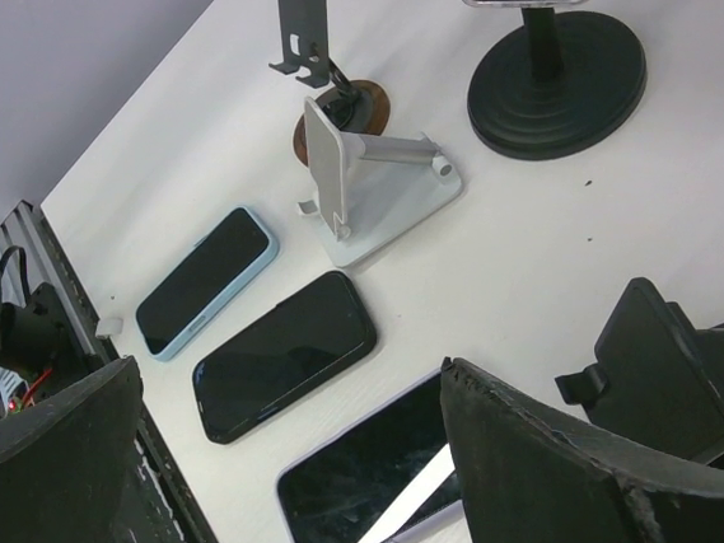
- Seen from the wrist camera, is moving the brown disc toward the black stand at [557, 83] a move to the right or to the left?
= right
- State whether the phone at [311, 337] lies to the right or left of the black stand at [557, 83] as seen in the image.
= left
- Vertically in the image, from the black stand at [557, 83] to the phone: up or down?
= down
